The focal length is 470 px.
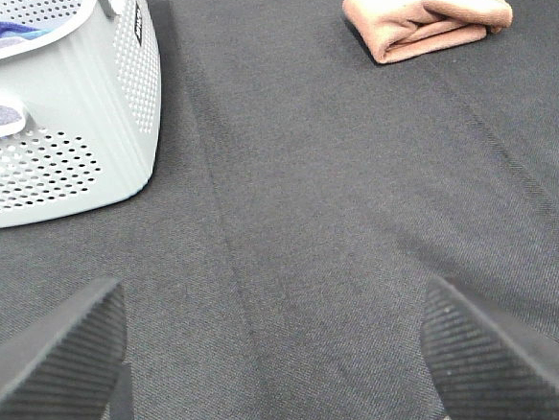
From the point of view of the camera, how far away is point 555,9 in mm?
591

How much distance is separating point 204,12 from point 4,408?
2.155 ft

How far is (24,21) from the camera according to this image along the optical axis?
0.579 meters

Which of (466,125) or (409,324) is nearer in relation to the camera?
(409,324)

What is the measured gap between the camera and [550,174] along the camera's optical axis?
0.440 meters

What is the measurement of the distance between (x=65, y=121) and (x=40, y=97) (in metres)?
0.027

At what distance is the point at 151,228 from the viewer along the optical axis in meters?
0.426

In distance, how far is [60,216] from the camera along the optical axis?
436 mm

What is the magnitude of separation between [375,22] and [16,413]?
1.780 ft

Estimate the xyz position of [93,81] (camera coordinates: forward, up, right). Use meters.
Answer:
(0.338, 0.093, -0.134)

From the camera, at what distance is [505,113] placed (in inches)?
19.30

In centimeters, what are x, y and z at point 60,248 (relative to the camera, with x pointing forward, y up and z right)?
(42.3, -3.4, -19.4)

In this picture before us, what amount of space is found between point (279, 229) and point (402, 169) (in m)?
0.136

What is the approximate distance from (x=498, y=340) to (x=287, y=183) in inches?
14.24

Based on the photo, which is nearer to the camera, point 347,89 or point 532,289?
point 532,289

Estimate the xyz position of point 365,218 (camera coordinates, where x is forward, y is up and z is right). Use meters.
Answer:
(0.417, -0.007, 0.076)

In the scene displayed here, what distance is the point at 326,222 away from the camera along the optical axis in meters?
0.416

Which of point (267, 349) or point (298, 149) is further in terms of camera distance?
point (298, 149)

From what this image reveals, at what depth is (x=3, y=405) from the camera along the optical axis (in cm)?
6.9

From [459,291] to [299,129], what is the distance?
15.53 inches

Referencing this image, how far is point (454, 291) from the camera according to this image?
0.108 meters
